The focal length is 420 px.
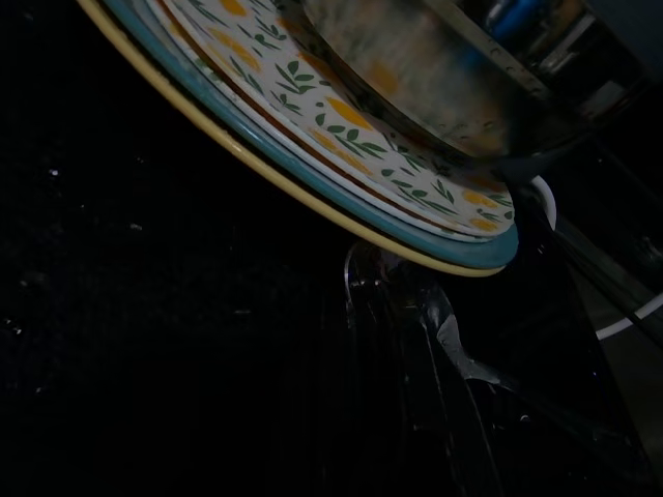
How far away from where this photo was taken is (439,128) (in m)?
0.166

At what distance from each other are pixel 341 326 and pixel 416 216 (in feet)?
0.162

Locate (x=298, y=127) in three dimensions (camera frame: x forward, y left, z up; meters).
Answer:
(0.106, 0.008, 0.031)

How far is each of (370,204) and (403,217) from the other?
11 mm

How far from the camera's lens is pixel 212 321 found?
0.110 m

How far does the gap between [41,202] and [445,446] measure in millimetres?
105

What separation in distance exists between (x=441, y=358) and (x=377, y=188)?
0.055 m

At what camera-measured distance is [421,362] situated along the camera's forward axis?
0.246ft

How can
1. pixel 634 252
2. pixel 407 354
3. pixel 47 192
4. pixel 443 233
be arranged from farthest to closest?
1. pixel 634 252
2. pixel 443 233
3. pixel 47 192
4. pixel 407 354

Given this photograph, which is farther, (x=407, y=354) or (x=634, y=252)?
(x=634, y=252)

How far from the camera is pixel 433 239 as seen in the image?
0.409ft

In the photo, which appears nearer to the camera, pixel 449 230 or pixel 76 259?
pixel 76 259

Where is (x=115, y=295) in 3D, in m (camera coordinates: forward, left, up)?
(0.097, 0.051, -0.011)

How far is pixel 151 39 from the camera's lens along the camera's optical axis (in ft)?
0.311

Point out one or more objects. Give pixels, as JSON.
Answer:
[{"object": "spoon", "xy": [445, 335]}]

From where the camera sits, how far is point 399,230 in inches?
4.53

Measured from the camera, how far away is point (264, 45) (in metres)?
0.142

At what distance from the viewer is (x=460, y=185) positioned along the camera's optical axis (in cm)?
17.5
